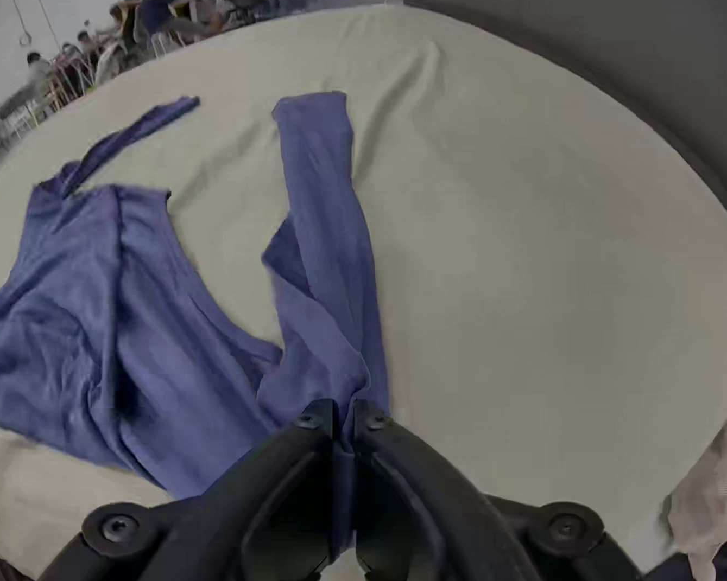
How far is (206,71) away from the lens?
19.43 inches

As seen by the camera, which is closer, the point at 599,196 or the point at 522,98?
the point at 599,196

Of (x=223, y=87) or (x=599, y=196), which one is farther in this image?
(x=223, y=87)

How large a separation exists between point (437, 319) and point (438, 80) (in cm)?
36.0

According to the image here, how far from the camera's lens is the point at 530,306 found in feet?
0.575

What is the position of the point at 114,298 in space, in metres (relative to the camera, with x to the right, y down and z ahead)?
(-0.185, 0.009, 0.180)

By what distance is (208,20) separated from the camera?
2.450 m

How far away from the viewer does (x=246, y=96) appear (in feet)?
1.218

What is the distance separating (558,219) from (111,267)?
35.8 centimetres

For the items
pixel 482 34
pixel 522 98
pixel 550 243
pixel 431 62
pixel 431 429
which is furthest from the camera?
pixel 482 34

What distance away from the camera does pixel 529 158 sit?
250 millimetres

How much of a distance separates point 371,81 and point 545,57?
1.408ft

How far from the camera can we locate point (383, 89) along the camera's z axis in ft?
1.113

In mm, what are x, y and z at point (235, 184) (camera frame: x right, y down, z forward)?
(-117, -97, 255)

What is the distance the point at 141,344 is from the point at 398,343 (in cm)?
14.0

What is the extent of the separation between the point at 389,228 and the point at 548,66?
21.05 inches

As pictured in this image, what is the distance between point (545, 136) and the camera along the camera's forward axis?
0.270 meters

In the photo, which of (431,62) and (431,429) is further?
(431,62)

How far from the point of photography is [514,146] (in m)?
0.261

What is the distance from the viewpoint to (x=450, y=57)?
418 millimetres

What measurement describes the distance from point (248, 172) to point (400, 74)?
0.281 metres

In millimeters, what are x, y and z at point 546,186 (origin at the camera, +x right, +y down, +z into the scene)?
(160, -86, 228)

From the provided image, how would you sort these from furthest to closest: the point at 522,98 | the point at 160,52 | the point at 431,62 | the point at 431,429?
1. the point at 160,52
2. the point at 431,62
3. the point at 522,98
4. the point at 431,429
